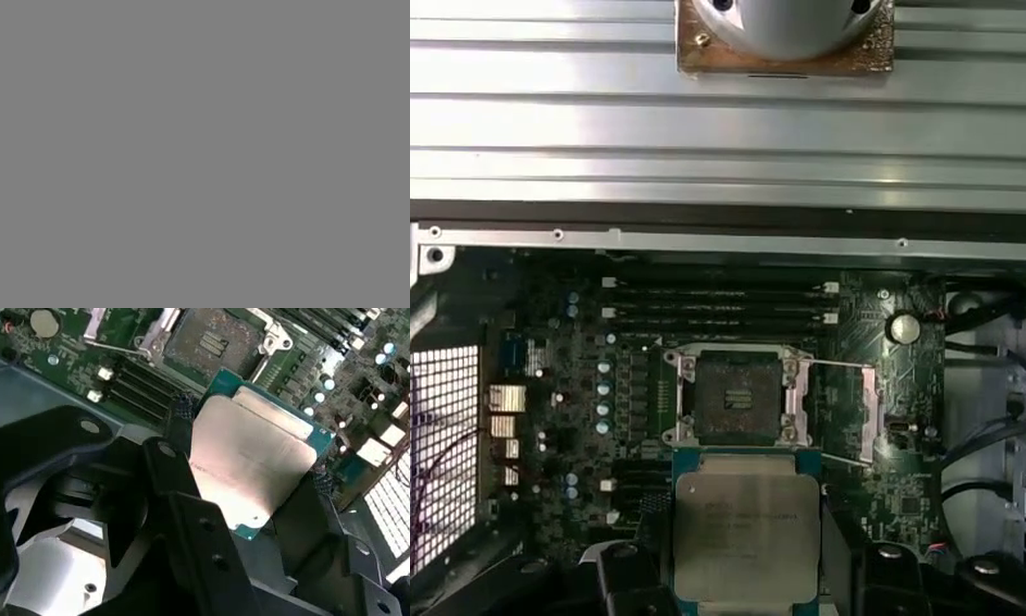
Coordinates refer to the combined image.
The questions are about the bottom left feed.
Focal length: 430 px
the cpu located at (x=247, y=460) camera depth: 0.145 meters
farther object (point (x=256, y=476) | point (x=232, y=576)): point (x=256, y=476)
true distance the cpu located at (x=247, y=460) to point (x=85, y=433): 0.060 meters
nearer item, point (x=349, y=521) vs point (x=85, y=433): point (x=85, y=433)
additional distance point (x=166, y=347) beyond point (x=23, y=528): 0.229 meters
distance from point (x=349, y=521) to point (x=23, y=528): 0.292 meters
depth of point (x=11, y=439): 0.089 meters
